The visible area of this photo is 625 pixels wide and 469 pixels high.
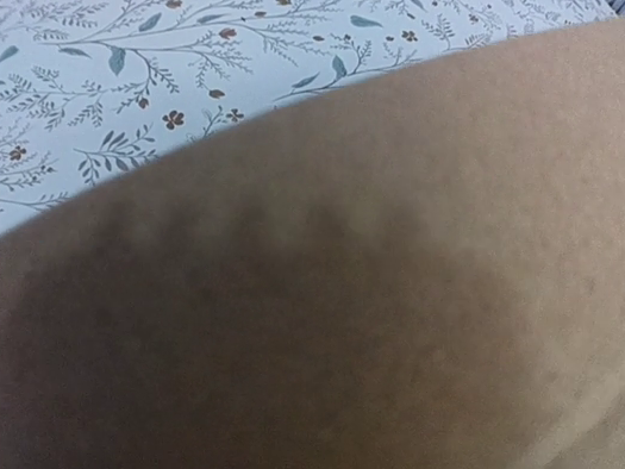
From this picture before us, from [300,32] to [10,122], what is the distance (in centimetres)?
26.3

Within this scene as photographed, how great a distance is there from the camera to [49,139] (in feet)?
0.846

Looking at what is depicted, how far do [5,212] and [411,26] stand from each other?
393 millimetres

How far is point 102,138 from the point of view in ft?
0.867

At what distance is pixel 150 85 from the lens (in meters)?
0.289

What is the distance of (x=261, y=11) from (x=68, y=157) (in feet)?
0.717

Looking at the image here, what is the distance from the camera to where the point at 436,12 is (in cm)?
38.1

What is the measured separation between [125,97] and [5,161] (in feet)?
0.357

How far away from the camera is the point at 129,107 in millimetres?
278

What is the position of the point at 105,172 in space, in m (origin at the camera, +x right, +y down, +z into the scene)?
(-0.143, -0.043, 0.254)

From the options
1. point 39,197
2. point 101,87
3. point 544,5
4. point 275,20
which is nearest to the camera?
point 39,197

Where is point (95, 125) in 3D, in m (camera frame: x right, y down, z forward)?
(-0.162, -0.082, 0.268)

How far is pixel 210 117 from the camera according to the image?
28.3 centimetres

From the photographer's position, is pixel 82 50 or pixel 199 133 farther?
pixel 82 50

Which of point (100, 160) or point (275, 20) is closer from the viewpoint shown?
point (100, 160)

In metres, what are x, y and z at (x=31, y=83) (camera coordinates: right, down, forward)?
(-0.242, -0.131, 0.276)

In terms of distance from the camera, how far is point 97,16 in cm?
31.6

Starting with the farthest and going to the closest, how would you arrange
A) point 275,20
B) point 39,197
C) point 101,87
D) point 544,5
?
point 544,5 → point 275,20 → point 101,87 → point 39,197

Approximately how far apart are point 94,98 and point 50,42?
0.105 m

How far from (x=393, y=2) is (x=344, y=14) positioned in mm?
66

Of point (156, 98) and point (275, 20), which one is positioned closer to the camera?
point (156, 98)

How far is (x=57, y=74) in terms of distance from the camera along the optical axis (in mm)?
283

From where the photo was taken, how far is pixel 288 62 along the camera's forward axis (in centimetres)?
31.6
